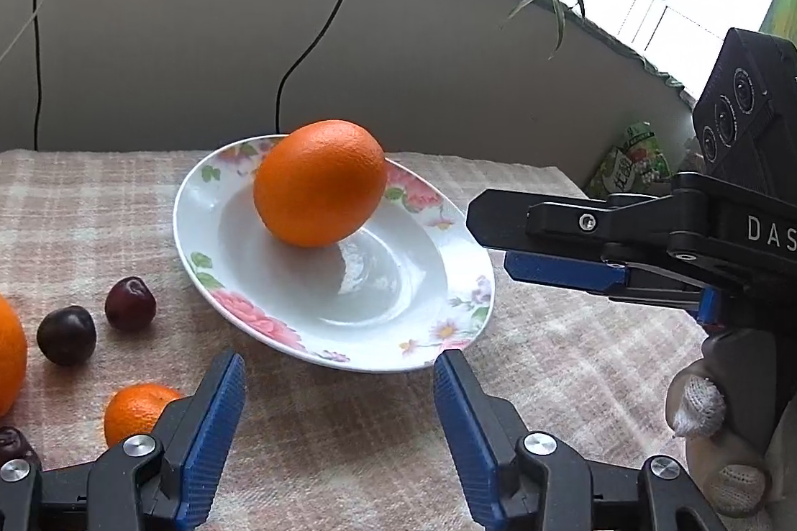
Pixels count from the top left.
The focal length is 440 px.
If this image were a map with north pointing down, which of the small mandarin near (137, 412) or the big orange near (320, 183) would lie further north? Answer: the small mandarin
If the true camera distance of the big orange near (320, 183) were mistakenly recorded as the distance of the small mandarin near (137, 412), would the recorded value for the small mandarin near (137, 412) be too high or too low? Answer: too high
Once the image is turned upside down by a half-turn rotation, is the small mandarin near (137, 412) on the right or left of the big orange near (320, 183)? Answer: right
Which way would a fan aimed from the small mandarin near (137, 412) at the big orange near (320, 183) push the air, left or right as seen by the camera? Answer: right
